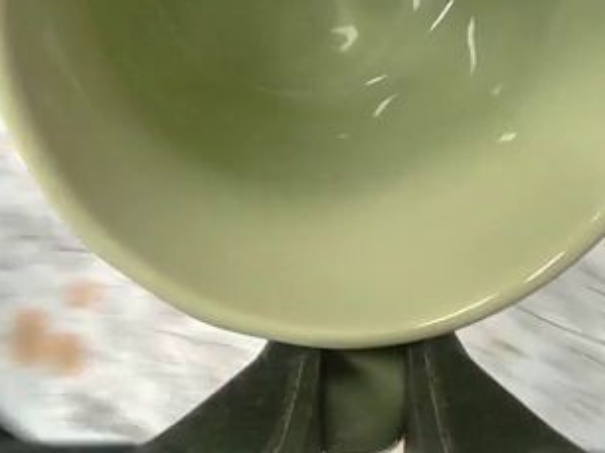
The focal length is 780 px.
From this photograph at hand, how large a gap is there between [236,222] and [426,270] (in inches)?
1.24

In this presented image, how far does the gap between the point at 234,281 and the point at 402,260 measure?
0.03 metres

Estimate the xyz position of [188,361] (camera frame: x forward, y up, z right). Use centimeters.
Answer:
(46.1, -7.8, -6.5)

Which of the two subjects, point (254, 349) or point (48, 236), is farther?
point (48, 236)

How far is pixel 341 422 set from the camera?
122 millimetres

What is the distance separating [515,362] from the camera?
35.1cm

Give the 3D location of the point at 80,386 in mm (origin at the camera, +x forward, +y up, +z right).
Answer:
(508, -101, -140)

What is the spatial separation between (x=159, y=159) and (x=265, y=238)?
21 mm

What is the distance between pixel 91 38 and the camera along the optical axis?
0.13 meters

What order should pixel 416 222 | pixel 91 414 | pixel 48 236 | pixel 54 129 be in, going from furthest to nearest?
1. pixel 48 236
2. pixel 91 414
3. pixel 416 222
4. pixel 54 129

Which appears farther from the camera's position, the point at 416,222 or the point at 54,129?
the point at 416,222

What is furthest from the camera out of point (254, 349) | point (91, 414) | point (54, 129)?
point (91, 414)

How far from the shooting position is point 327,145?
152mm

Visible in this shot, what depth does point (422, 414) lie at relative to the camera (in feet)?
0.29

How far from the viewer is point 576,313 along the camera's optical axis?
1.108ft

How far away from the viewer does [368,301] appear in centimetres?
11.3

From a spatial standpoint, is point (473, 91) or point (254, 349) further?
point (254, 349)

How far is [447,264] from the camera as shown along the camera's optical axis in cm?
11.6

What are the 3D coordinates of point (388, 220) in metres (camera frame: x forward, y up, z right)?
(0.132, 0.001, 0.015)

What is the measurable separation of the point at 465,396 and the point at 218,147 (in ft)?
0.23

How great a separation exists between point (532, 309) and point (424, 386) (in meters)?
0.27

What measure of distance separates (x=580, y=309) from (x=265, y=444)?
0.29 meters

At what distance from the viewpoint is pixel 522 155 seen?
12.6 centimetres
